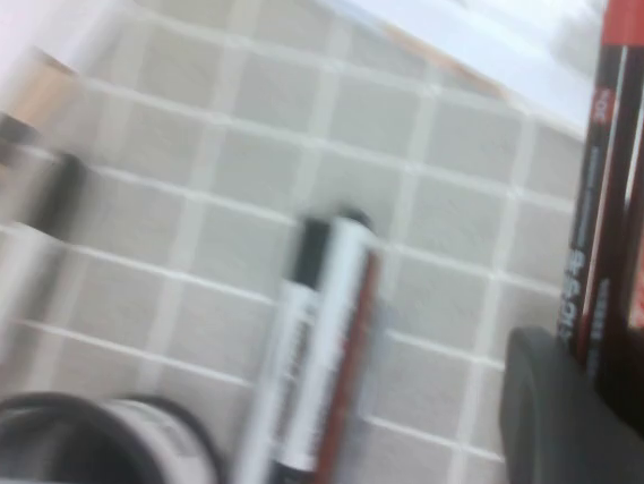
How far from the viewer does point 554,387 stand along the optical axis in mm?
81

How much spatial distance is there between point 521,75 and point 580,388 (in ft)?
0.820

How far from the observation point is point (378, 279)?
0.303 m

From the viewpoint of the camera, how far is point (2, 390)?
30.6 centimetres

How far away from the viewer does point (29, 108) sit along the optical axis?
0.320 meters

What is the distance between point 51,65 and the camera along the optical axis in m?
0.323

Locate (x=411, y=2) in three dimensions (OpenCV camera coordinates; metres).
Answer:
(0.041, -0.110, 0.315)

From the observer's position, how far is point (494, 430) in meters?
0.289

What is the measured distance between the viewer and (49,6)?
0.328m

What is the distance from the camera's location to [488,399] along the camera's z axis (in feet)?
0.953

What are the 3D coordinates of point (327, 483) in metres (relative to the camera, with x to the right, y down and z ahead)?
(0.002, 0.101, 0.288)

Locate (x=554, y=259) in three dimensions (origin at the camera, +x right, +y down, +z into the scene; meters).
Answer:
(0.100, 0.007, 0.296)

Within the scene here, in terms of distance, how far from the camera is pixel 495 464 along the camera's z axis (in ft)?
0.938
